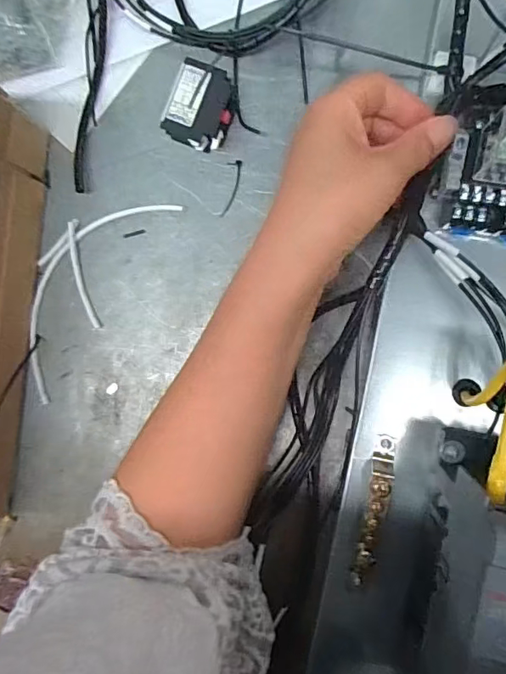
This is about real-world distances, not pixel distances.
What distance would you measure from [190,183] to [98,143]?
73 millimetres

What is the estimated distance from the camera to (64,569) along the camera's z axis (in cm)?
26.1

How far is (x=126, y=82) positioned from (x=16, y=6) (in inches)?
3.32

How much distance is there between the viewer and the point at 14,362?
34.8 centimetres

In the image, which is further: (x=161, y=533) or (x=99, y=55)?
(x=99, y=55)

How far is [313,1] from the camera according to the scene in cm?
32.1

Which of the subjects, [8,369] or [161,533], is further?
[8,369]

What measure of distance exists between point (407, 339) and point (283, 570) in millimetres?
175

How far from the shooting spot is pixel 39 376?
1.195 feet

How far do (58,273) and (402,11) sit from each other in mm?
297

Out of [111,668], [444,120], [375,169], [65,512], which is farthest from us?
[65,512]

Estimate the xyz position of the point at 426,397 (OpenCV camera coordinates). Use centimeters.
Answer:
(11.1, 3.9, 31.8)

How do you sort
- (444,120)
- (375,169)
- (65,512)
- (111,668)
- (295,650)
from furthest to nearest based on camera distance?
(65,512)
(295,650)
(444,120)
(375,169)
(111,668)

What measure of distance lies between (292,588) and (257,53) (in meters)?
0.360

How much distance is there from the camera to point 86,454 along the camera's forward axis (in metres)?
0.363

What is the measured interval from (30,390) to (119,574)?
169 millimetres

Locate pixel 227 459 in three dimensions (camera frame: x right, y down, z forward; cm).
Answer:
(-1.4, 6.6, 26.8)

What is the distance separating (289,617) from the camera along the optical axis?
1.090 feet

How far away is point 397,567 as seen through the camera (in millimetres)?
321

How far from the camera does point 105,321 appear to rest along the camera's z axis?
357 millimetres

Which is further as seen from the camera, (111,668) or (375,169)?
(375,169)

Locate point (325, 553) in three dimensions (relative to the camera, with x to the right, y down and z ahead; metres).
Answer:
(0.049, 0.146, 0.335)

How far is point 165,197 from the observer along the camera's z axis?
34.7cm
